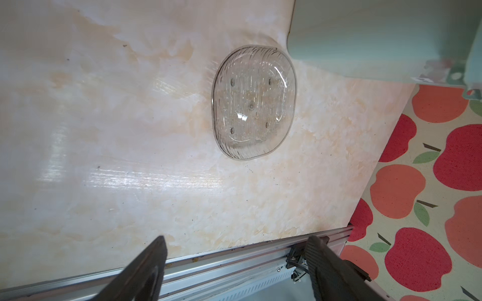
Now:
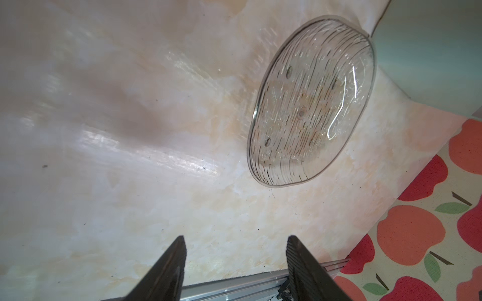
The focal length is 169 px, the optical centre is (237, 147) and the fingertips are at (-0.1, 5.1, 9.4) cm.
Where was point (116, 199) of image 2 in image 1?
[139, 184]
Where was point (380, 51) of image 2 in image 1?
[298, 52]
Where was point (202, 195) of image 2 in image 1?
[194, 175]
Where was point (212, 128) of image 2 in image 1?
[190, 128]
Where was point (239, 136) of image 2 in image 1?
[210, 130]
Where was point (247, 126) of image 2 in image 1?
[212, 122]
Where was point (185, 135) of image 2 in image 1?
[174, 135]
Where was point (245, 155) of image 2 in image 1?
[216, 142]
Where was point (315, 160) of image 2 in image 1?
[275, 137]
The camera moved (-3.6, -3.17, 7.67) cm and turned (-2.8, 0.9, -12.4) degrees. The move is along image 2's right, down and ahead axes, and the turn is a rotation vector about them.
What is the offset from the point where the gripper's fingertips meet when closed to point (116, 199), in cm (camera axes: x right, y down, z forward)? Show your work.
Same point in image 1: (139, 184)
Lens distortion: small
With the camera's turn undone = (139, 184) rotated by (2.8, -0.9, 12.4) degrees = (131, 154)
Parallax in y = 154 - 199 = -45 px
Pixels from centre = 154 - 147 = 7 px
Depth = (focal length · move down - pixels from centre · move ahead) / parallax = (169 · (-3.17) - 7 · 7.67) / (-45) = (-535.73 - 53.69) / (-45) = -589.42 / (-45) = 13.1 cm
Right of the camera ≈ -9.4 cm
Down from the camera ≈ 3.8 cm
From the fingertips = (right, down, depth) - fingertips = (-9.4, 3.8, 13.1) - (-0.1, 5.1, 9.4) = (-9.3, -1.3, 3.7) cm
Is that point where the fingertips would close? no
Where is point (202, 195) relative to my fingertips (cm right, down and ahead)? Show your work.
Same point in image 1: (194, 175)
Lens distortion: small
With the camera's turn undone = (194, 175) rotated by (2.8, -0.9, 12.4) degrees = (187, 157)
Parallax in y = 157 - 195 = -38 px
Pixels from centre = 157 - 147 = 10 px
Depth = (focal length · move down - pixels from centre · move ahead) / parallax = (169 · (-3.17) - 10 · 7.67) / (-38) = (-535.73 - 76.7) / (-38) = -612.43 / (-38) = 16.1 cm
Right of the camera ≈ -3.4 cm
Down from the camera ≈ 4.3 cm
From the fingertips = (right, down, depth) - fingertips = (-3.4, 4.3, 16.1) - (-0.1, 5.1, 9.4) = (-3.3, -0.8, 6.7) cm
Is that point where the fingertips would close? no
